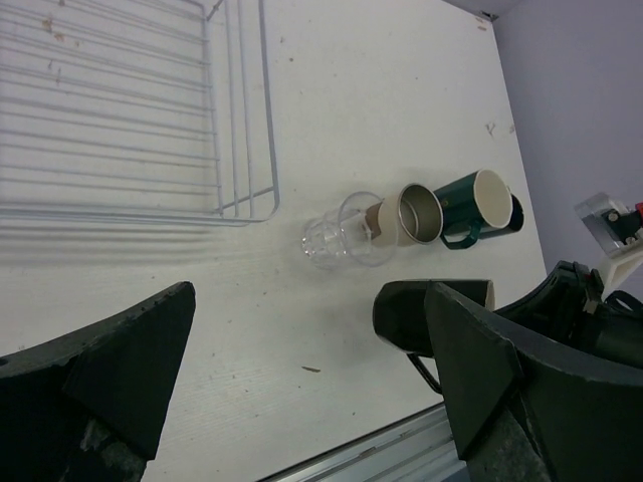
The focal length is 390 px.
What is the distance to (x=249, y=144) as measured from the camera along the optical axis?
461 millimetres

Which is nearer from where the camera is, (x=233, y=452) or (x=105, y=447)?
(x=105, y=447)

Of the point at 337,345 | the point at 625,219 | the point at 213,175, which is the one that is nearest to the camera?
the point at 625,219

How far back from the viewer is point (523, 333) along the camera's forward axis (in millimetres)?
91

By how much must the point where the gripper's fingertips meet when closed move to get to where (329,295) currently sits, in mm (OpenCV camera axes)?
(9, 39, 333)

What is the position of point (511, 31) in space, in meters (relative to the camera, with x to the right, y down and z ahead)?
(0.414, -0.479, 0.871)

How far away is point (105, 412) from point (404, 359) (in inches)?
18.74

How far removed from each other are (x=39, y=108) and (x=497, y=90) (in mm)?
794

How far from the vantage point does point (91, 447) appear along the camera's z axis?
0.286 feet

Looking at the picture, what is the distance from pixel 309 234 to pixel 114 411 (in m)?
0.392

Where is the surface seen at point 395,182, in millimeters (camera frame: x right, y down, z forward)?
(100, -92, 585)

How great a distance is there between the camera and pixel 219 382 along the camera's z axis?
1.282ft

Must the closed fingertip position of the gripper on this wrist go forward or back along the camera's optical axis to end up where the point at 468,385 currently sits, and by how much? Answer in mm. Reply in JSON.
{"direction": "back", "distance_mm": 49}

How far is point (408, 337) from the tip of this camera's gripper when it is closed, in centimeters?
24.8

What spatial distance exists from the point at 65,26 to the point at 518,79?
0.850 meters

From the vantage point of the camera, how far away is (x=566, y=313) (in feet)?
0.943

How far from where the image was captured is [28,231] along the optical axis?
1.079ft

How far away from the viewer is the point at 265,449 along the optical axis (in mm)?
402

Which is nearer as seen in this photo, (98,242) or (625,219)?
(625,219)

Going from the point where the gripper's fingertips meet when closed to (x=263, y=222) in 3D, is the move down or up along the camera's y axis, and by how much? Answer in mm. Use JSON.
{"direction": "up", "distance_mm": 50}

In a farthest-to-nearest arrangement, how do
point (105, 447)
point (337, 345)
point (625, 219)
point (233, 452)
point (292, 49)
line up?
point (292, 49)
point (337, 345)
point (233, 452)
point (625, 219)
point (105, 447)

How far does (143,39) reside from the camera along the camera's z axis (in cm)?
41.6

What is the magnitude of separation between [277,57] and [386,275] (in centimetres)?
32.4

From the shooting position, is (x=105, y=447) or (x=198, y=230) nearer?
(x=105, y=447)

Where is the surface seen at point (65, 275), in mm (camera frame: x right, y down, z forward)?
(-228, 27, 337)

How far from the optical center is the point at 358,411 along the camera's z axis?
471 mm

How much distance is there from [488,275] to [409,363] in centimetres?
23.9
